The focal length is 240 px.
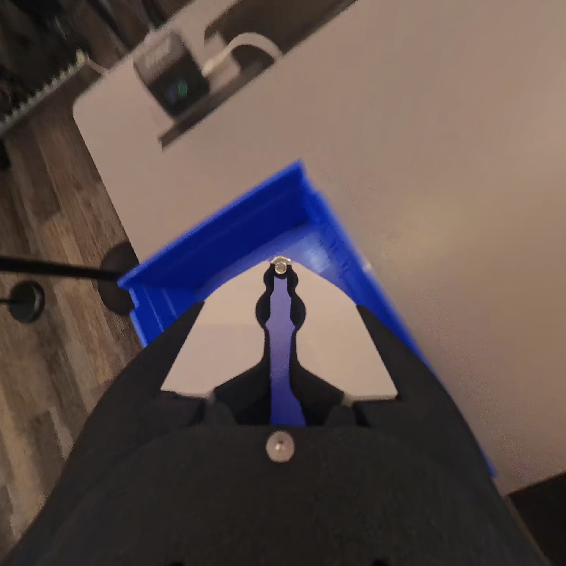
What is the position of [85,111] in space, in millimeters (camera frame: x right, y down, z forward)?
(-329, -285, 395)

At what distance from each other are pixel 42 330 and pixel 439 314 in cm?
191.7

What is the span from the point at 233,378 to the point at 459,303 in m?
0.289

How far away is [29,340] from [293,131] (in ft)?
6.233

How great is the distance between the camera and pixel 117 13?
4.565 ft

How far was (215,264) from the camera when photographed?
29.9 centimetres

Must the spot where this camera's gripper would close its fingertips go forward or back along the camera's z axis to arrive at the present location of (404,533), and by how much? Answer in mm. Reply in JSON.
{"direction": "back", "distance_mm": 104}

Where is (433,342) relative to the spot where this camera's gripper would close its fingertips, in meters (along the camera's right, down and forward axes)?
(0.170, 0.077, 0.124)

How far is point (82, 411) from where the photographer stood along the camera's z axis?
49.98 inches

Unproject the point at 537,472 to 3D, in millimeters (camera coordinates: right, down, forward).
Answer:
(257, 191, 239)

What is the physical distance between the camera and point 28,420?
4.399 feet

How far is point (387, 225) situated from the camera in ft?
0.938

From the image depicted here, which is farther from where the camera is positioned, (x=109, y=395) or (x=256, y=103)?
(x=256, y=103)

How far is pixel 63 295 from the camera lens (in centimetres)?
134.1

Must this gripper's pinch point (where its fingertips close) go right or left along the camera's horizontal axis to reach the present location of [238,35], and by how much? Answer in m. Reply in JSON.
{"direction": "left", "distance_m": 0.064}

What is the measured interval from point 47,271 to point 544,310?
124.0 cm

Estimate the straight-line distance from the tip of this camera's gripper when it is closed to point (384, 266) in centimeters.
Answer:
18.6

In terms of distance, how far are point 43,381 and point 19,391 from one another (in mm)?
185

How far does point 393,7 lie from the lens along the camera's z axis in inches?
11.83

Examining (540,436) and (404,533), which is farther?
(540,436)

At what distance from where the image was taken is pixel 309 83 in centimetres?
31.7

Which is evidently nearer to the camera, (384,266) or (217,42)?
(384,266)

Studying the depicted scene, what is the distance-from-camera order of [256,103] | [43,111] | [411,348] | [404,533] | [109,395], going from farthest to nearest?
[43,111] → [256,103] → [411,348] → [109,395] → [404,533]

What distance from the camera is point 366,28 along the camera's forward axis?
306mm

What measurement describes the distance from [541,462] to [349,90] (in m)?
0.468

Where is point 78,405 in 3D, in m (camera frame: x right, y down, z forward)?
(-1.101, 0.657, 1.278)

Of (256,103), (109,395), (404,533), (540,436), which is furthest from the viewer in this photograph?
(256,103)
